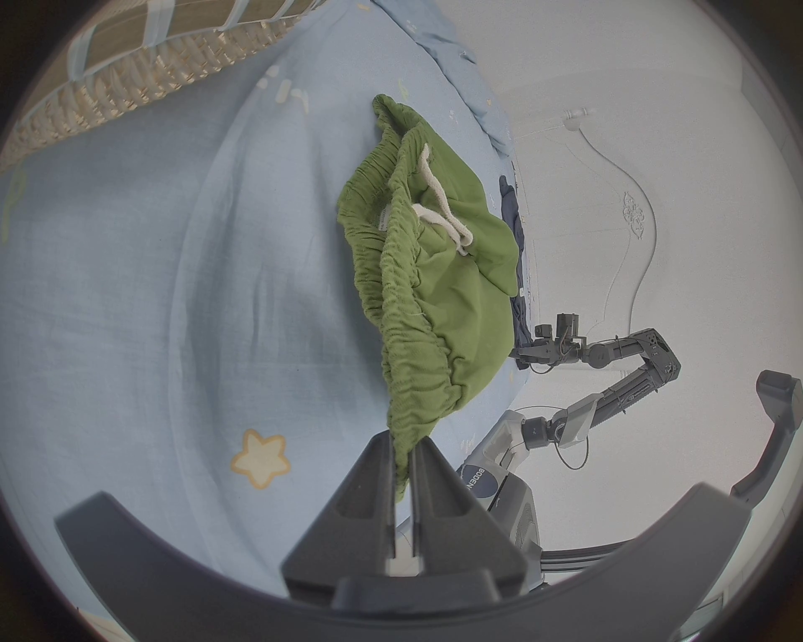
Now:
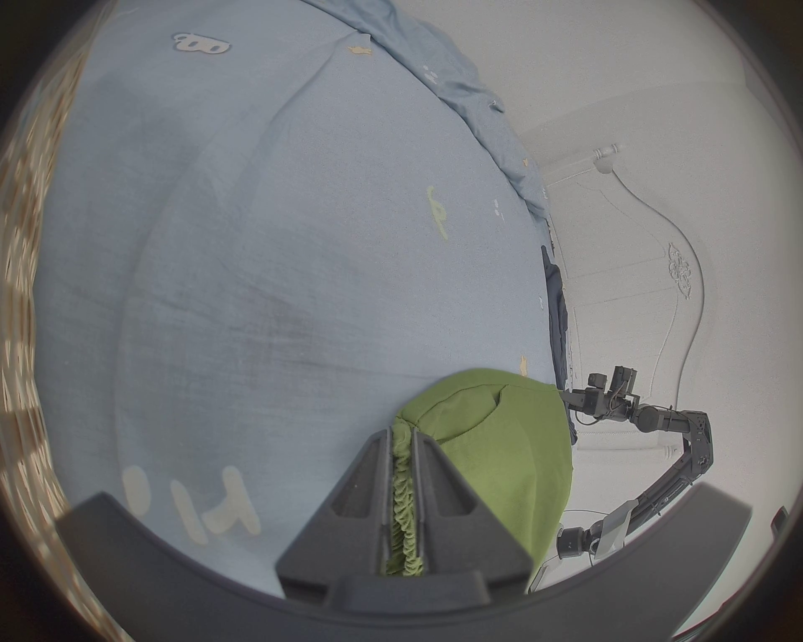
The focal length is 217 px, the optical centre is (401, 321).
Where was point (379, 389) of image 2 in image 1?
[367, 121]
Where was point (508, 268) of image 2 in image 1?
[457, 150]
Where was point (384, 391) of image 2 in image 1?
[369, 124]
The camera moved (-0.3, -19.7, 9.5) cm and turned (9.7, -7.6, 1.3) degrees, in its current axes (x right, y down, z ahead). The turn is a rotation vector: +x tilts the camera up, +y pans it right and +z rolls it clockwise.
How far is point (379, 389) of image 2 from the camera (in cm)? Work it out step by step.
Same point in image 1: (367, 121)
Lens distortion: too large to triangulate
Depth by eye ≈ 10.3 cm
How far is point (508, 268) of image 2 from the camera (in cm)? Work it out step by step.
Same point in image 1: (457, 150)
Lens distortion: too large to triangulate
Depth by eye ≈ 28.5 cm
